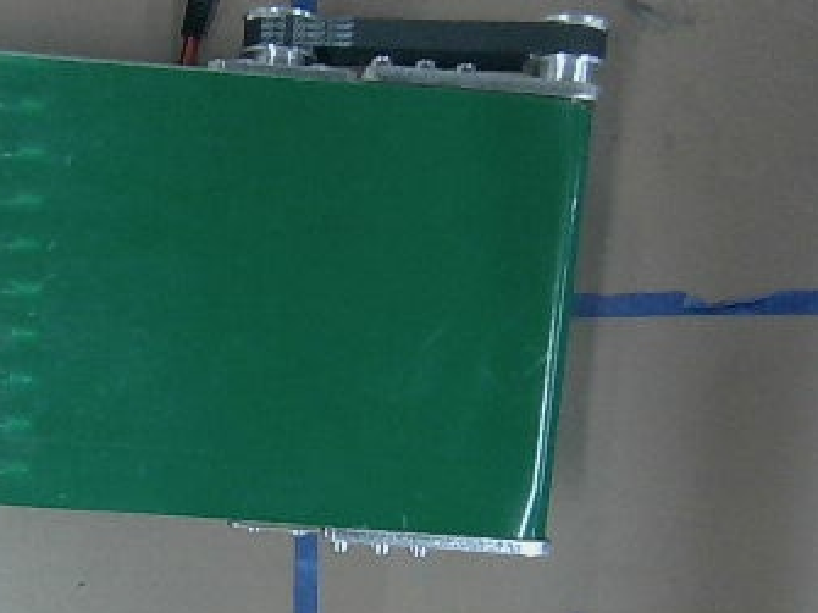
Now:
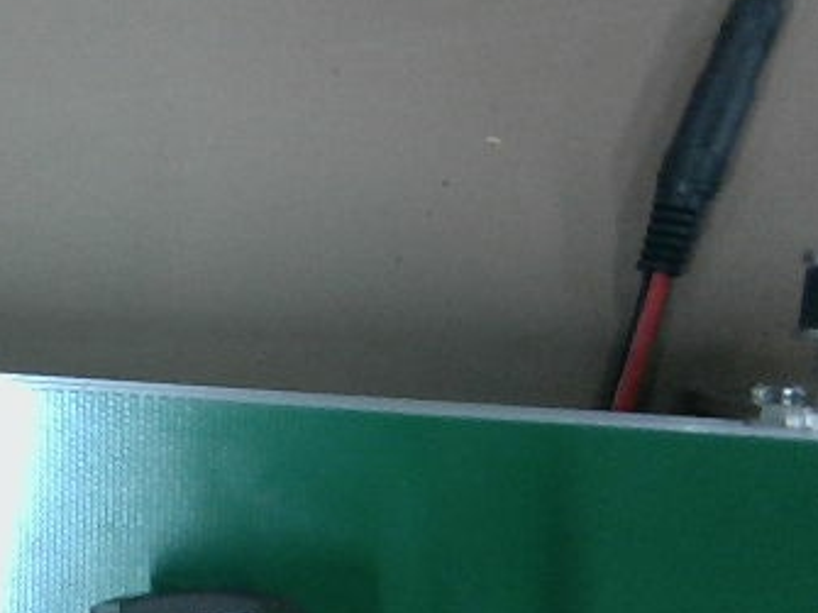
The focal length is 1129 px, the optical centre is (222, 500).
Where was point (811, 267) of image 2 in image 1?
[246, 19]
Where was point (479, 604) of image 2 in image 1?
[98, 147]
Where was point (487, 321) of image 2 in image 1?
[111, 61]
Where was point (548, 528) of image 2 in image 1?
[124, 112]
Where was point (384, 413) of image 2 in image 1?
[54, 61]
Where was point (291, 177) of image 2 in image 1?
out of view
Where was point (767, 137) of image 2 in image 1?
out of view
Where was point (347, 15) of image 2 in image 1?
out of view
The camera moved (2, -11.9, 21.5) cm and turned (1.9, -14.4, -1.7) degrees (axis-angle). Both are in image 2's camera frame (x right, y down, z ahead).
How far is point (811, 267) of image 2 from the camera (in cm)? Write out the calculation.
Match in image 1: (246, 19)
Lens distortion: small
With the camera's turn undone = (246, 19) rotated by (-1.9, 14.4, 1.7) degrees = (550, 50)
Shift in x = 550 − 811 = -261 px
Pixels from centre = 550 − 222 = 328 px
Depth = (focal length × move right − pixels from centre × move ahead) / shift = (1129 × 2 − 328 × 21.5) / (-261) = (2258 − 7052) / (-261) = -4794 / (-261) = 18.4 cm
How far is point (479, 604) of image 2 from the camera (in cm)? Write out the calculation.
Match in image 1: (98, 147)
Lens distortion: small
With the camera's turn undone = (98, 147) rotated by (-1.9, 14.4, 1.7) degrees = (393, 187)
Shift in y = 187 − 604 = -417 px
Pixels from centre = 187 − 500 = -313 px
Depth = (focal length × move down − pixels from centre × move ahead) / shift = (1129 × (-11.9) − (-313) × 21.5) / (-417) = (-13435.1 − (-6729.5)) / (-417) = -6705.6 / (-417) = 16.1 cm
